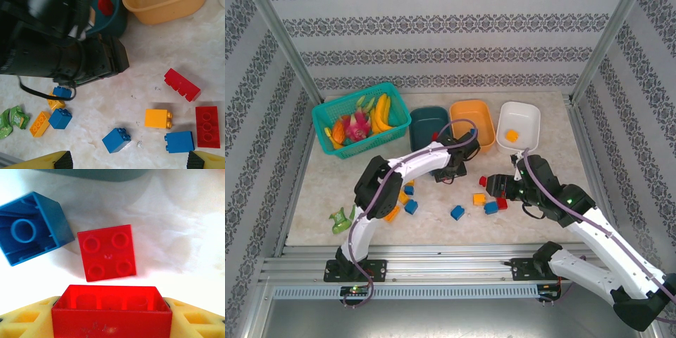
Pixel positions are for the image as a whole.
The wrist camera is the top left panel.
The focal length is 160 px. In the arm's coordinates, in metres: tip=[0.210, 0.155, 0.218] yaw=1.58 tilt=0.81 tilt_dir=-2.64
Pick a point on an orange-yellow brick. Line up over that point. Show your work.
Orange-yellow brick: at (158, 119)
Going straight down, the gripper lands at: (179, 145)
Offset right in the image ≈ -0.033 m
Offset up in the image ≈ 0.043 m
Image right, in the arm's axes = (cos(yaw), sin(yaw)) = (cos(1.58), sin(1.58)) = (-0.009, 1.000)
Image up, in the arm's axes = (-sin(yaw), cos(yaw)) = (-1.000, -0.009)
Move = offset right * image right + offset up * image up = -0.033 * (-0.009, 1.000) + 0.043 * (-1.000, -0.009) = (-0.043, -0.033) m
Target = tip + move = (0.210, 0.155) + (-0.043, -0.033) = (0.167, 0.122) m
Distance to move = sqrt((-0.043)^2 + (-0.033)^2) = 0.054 m
Lined up before moving (within 0.02 m)? 0.054 >= 0.02, so no
